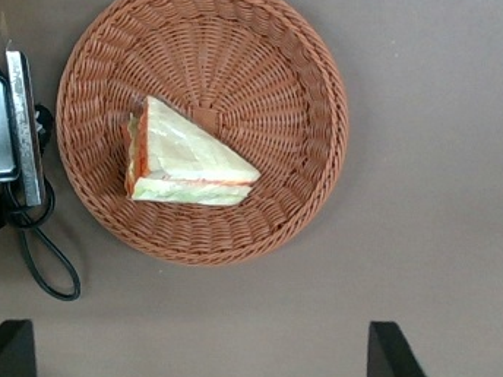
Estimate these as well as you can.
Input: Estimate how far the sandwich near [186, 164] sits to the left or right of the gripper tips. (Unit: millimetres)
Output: left by 43 millimetres
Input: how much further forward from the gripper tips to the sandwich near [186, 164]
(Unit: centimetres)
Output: 36.6 centimetres
